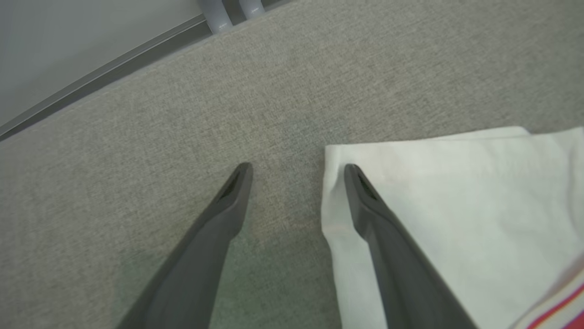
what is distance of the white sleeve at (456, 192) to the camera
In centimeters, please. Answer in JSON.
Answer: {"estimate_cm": 10.2}
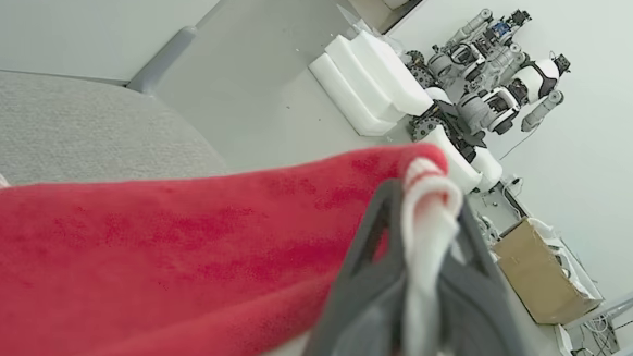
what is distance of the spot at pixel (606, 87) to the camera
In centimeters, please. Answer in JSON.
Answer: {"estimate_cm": 284.5}
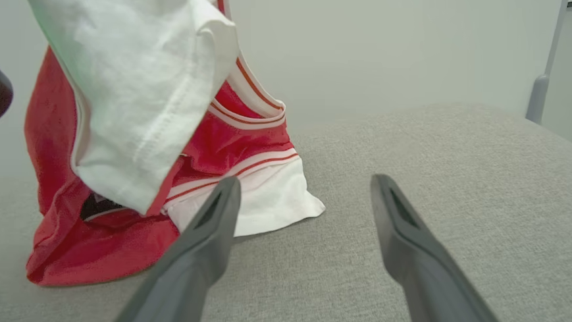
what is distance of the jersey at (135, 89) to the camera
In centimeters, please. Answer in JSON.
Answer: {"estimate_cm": 14.9}
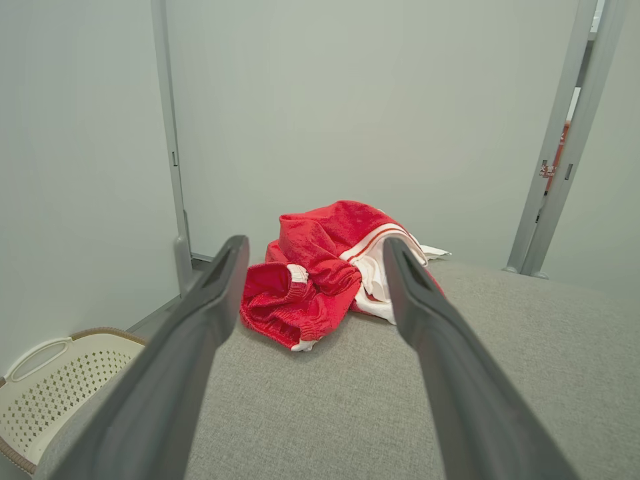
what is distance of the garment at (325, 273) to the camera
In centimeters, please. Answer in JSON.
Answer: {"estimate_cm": 38.2}
